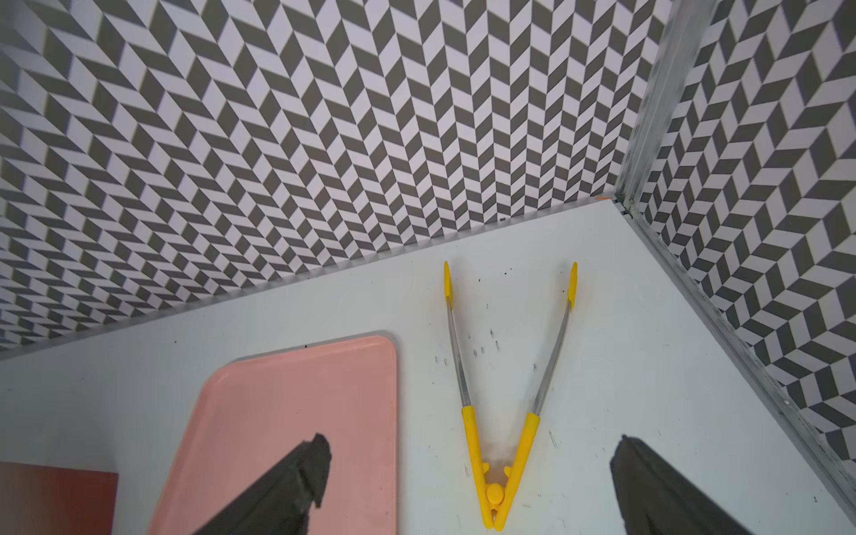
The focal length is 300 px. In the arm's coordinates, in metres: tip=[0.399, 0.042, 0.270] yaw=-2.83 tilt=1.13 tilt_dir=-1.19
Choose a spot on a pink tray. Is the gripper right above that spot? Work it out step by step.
Pink tray: pixel (272, 400)
Going straight down, the gripper lands at: (487, 503)
Offset right in the picture ≈ -0.277 m
Offset up in the picture ≈ 0.104 m
Picture right, in the arm's axes = (cos(yaw), sin(yaw)) = (cos(-2.83), sin(-2.83)) = (-0.952, -0.307)
Picture up, in the arm's axes = (-sin(yaw), cos(yaw)) = (0.307, -0.952)
Move = offset right * picture right + offset up * picture up = -0.277 * (-0.952, -0.307) + 0.104 * (0.307, -0.952) = (0.296, -0.014) m
Target = tip + move = (0.399, 0.042) + (0.296, -0.014) = (0.695, 0.028) m
Length of the move = sqrt(0.296^2 + (-0.014)^2) = 0.296 m
Lined up (within 0.02 m)? 0.296 >= 0.02, so no
